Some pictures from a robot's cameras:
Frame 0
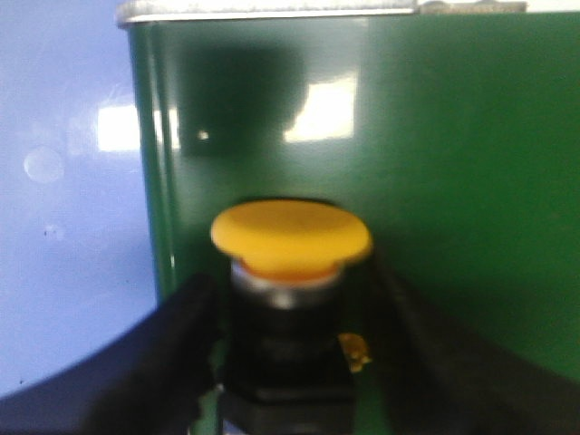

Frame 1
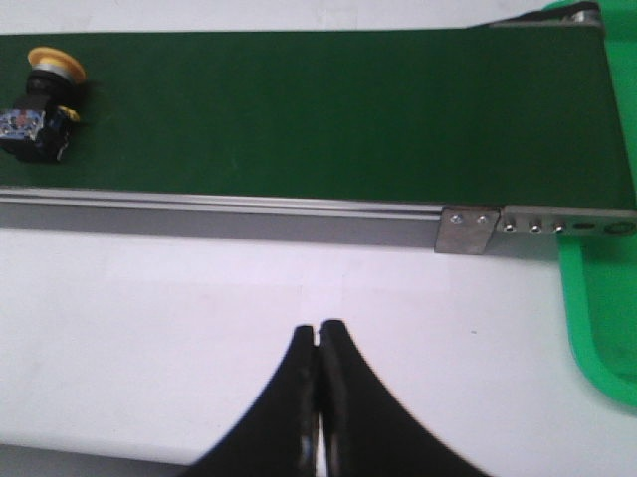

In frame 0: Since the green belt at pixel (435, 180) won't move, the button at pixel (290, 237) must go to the right in the image to meet it.
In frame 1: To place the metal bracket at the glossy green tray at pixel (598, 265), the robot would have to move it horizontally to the right in the image.
